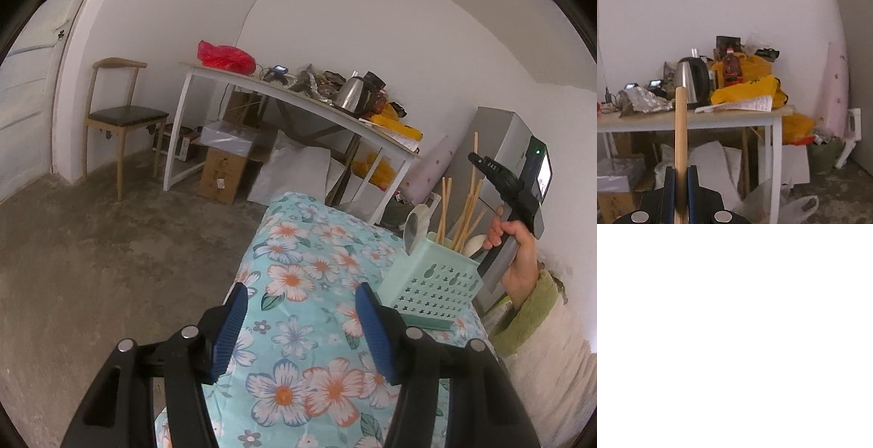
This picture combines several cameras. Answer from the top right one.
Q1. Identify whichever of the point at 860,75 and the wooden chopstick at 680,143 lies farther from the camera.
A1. The point at 860,75

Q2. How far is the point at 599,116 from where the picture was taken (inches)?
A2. 35.3 inches

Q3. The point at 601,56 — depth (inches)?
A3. 80.4 inches

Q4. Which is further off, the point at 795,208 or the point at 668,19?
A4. The point at 668,19

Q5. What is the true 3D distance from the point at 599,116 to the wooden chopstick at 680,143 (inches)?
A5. 38.5 inches

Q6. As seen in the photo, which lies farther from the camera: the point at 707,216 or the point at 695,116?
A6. The point at 695,116

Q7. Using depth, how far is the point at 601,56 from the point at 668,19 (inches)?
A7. 34.4 inches

